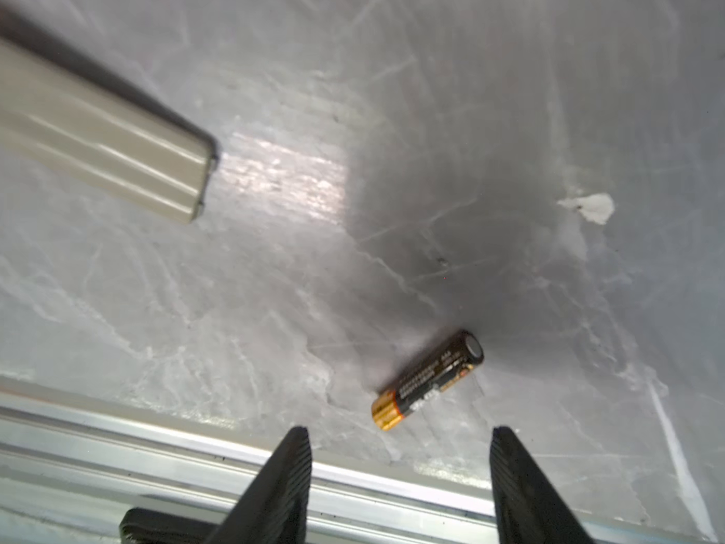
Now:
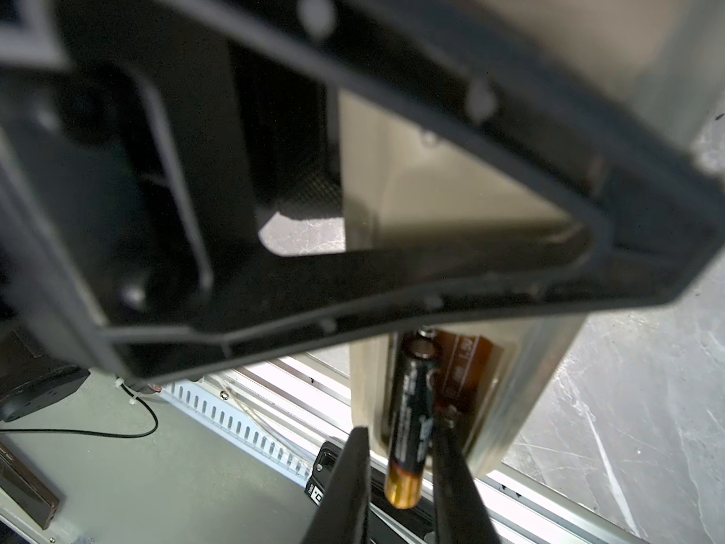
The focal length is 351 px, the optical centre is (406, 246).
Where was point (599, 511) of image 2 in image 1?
[650, 521]
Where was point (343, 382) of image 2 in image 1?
[107, 413]
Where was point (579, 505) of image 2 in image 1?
[612, 519]
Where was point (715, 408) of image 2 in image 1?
out of view
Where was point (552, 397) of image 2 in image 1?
[572, 367]
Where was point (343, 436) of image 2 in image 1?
[168, 492]
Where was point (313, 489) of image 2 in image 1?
out of view
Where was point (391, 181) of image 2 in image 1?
out of view
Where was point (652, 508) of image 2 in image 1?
out of view
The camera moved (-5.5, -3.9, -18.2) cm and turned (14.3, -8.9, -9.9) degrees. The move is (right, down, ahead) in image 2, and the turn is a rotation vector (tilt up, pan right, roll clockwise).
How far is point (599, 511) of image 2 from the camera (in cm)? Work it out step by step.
Match in image 1: (650, 521)
Lens distortion: small, but non-square pixels can throw off triangulation
Depth by eye ~ 28.2 cm
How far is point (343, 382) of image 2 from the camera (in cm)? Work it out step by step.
Match in image 1: (107, 413)
Lens distortion: small, but non-square pixels can throw off triangulation
Depth by eye ~ 32.6 cm
